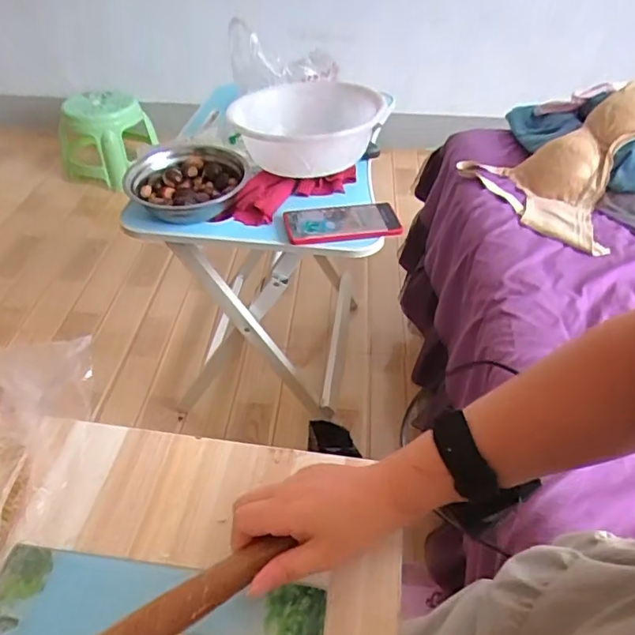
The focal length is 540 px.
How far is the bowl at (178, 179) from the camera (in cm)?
82.9
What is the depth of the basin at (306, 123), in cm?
84.9
